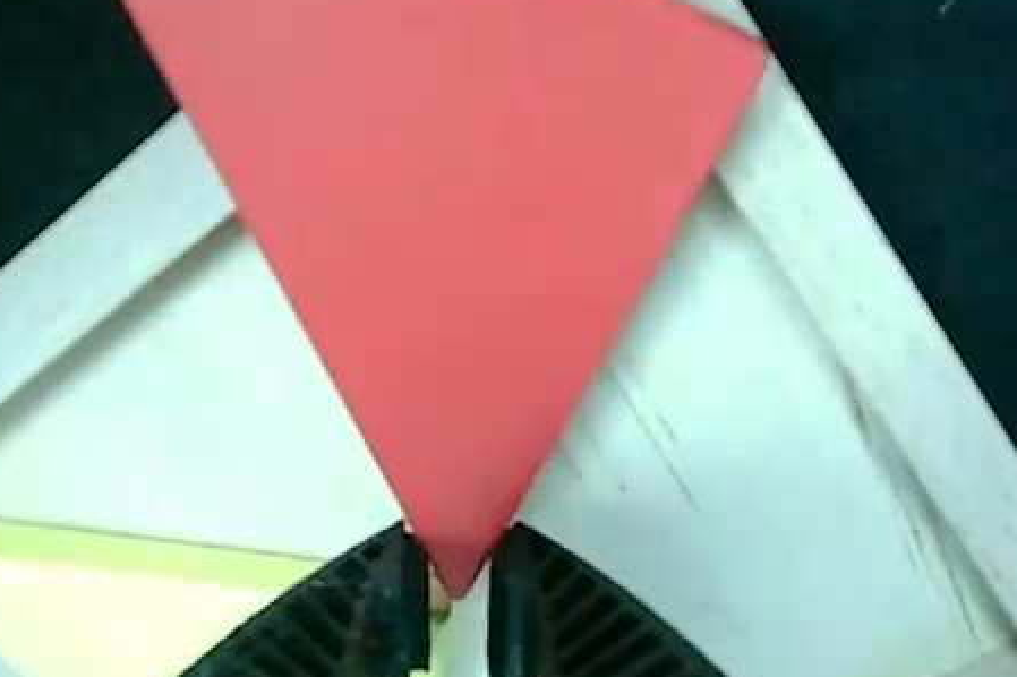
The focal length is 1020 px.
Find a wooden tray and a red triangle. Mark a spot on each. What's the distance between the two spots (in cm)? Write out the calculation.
Wooden tray: at (916, 463), depth ~ 11.9 cm
Red triangle: at (440, 189), depth ~ 10.4 cm
Gap in the image plane ~ 6.1 cm
Depth gap = 11.9 - 10.4 = 1.5 cm
Total distance = sqrt(gap in the image plane**2 + depth gap**2) = sqrt(6.1**2 + 1.5**2) = 6.3 cm
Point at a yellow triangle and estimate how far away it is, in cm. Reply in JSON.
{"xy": [103, 623], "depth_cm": 13.2}
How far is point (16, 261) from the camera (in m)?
0.111
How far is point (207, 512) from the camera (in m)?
0.131
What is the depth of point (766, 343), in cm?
11.8
